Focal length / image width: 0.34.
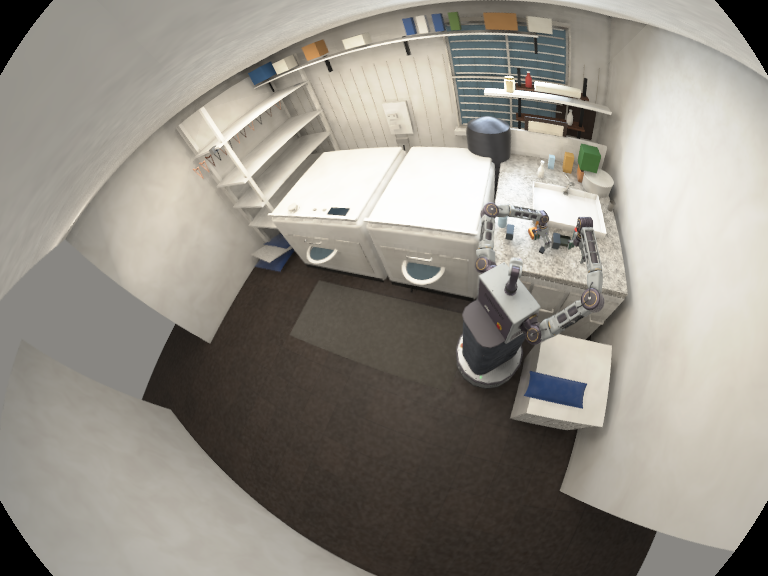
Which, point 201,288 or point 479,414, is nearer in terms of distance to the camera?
point 479,414

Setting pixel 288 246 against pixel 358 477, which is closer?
pixel 358 477

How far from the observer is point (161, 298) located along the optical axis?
254.1 centimetres

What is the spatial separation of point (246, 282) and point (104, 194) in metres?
2.55

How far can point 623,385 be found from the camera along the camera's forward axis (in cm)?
119.3

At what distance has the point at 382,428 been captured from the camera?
2213 mm

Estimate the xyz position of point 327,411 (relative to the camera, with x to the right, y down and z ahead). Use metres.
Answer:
(-0.569, 1.244, 2.427)

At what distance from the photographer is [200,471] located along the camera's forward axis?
1.92 meters

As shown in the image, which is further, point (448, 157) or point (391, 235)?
point (448, 157)

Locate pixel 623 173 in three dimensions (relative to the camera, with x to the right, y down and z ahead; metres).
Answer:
(2.169, -1.037, 1.531)

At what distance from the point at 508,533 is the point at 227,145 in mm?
4604

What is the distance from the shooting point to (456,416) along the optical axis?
2.10m

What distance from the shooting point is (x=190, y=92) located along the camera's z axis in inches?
39.82

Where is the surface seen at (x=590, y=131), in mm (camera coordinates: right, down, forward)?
(2437, -1847, 2053)

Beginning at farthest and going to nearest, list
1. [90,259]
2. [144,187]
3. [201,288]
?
[201,288]
[144,187]
[90,259]

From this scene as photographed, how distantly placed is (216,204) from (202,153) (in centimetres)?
89.5

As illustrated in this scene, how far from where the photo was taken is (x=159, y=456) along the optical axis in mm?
1627

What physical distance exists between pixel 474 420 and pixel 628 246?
6.566 feet

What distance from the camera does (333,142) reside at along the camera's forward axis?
3739 millimetres

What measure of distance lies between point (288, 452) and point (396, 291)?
2142mm

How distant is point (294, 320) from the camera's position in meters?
3.14

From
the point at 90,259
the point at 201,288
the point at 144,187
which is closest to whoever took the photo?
the point at 90,259

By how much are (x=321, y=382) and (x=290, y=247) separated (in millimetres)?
2068
